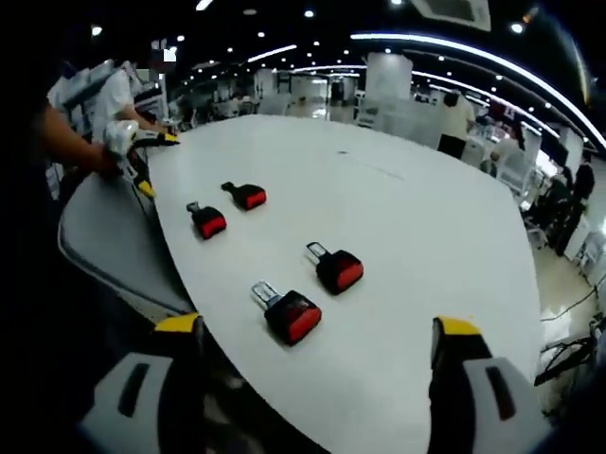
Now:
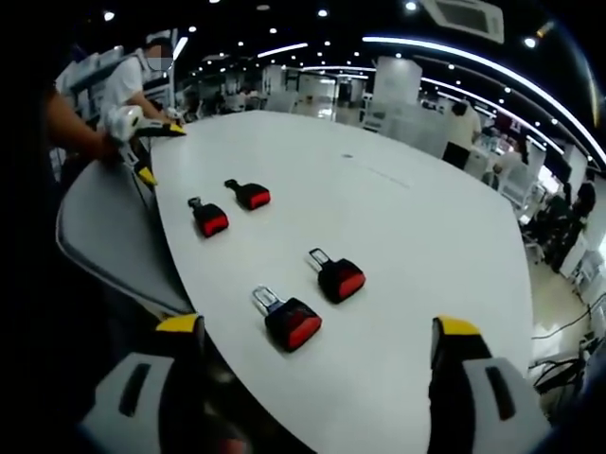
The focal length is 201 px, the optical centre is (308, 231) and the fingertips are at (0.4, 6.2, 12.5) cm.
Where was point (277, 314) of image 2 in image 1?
[276, 308]
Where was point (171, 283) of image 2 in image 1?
[172, 284]
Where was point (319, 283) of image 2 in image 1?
[318, 275]
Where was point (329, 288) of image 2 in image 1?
[327, 280]
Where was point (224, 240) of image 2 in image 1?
[223, 241]
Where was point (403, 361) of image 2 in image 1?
[404, 353]
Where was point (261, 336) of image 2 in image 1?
[262, 330]
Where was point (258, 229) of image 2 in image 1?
[256, 228]
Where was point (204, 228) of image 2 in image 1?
[203, 230]
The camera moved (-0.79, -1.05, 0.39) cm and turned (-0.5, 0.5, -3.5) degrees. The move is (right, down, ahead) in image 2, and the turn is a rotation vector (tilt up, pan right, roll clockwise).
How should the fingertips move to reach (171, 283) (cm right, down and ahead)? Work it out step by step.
Same point in image 1: (172, 284)
Lens distortion: too large to triangulate
Depth by eye ≈ 24.3 cm
Right of the camera ≈ -20.6 cm
Down from the camera ≈ 7.7 cm
From the fingertips = (right, down, depth) - fingertips = (-20.6, 7.7, 24.3) - (0.4, 6.2, 12.5) = (-21.0, 1.5, 11.8) cm
Between the fingers? no
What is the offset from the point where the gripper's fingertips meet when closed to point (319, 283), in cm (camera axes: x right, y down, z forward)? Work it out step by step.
Same point in image 1: (318, 275)
Lens distortion: small
Corrected for the turn = (318, 275) rotated by (0.5, -0.5, 3.5) degrees = (314, 274)
Shift in y = 274 - 283 = -9 px, too small to triangulate
Depth by eye ≈ 25.8 cm
Right of the camera = (x - centre x) * depth / focal length = (319 - 308) * 25.8 / 201 = 1.4 cm
Down from the camera = (y - centre y) * depth / focal length = (283 - 231) * 25.8 / 201 = 6.7 cm
From the fingertips = (right, down, depth) - fingertips = (1.4, 6.7, 25.8) - (0.4, 6.2, 12.5) = (1.0, 0.5, 13.3) cm
Between the fingers? no
